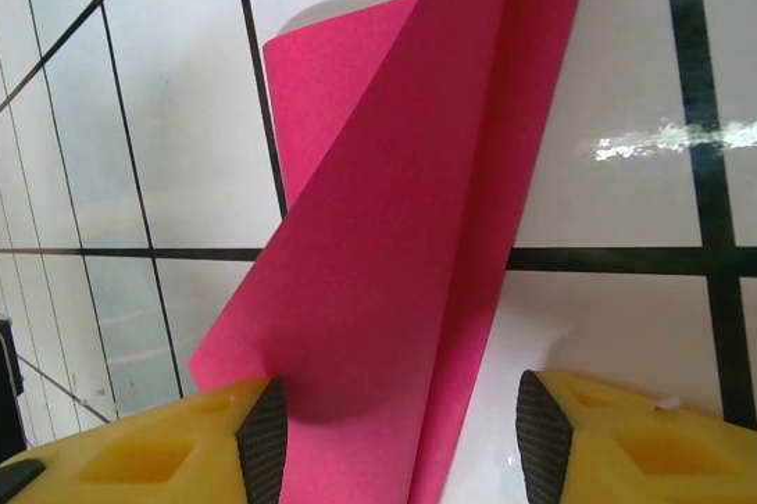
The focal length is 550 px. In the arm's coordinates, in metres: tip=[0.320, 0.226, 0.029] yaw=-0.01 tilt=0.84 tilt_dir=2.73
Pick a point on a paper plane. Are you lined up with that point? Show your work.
Paper plane: pixel (404, 278)
Spot straight below the gripper: (436, 384)
Error right in the image ~ -0.003 m
Error up in the image ~ 0.020 m
Image right, in the arm's axes = (cos(yaw), sin(yaw)) = (cos(-0.01), sin(-0.01)) = (1.000, -0.010)
Image up, in the arm's axes = (-sin(yaw), cos(yaw)) = (0.010, 1.000)
Move = error right * image right + error up * image up = -0.003 * (1.000, -0.010) + 0.020 * (0.010, 1.000) = (-0.003, 0.020) m
Target = tip + move = (0.320, 0.226) + (-0.003, 0.020) = (0.317, 0.246) m
Distance to move = sqrt((-0.003)**2 + 0.020**2) = 0.02022 m
Lined up (within 0.02 m)? 0.02022 >= 0.02, so no
